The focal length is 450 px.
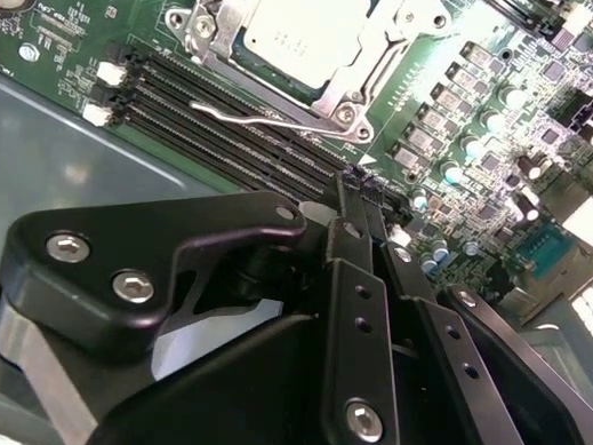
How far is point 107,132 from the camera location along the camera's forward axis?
0.219 metres

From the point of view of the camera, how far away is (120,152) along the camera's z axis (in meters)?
0.217

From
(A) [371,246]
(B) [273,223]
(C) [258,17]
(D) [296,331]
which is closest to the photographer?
(D) [296,331]

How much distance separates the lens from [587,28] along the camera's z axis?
0.584ft

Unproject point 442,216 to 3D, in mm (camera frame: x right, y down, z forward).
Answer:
(74, -3, 226)

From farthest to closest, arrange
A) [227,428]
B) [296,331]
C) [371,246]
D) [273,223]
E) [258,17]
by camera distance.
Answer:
[258,17], [371,246], [273,223], [296,331], [227,428]

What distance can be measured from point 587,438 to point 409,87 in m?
0.153

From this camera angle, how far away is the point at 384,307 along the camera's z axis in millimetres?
92

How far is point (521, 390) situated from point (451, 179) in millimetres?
128

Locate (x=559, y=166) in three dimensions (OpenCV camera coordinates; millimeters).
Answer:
(125, -27, 207)

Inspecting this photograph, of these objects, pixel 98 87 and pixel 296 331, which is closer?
pixel 296 331

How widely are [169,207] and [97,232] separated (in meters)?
0.018

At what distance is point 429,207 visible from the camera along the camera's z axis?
0.730 ft

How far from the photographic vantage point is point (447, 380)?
7.9 centimetres

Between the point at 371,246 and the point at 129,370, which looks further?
the point at 371,246

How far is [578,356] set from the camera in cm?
18.2

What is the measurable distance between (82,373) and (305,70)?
0.508ft

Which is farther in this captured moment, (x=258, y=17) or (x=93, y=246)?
(x=258, y=17)

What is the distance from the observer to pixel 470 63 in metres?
0.187

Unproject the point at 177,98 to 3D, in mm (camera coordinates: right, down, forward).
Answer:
(-54, -56, 208)

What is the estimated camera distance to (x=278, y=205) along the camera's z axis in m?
0.114

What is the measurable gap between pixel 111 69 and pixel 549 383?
0.188 m

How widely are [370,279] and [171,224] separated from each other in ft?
0.143
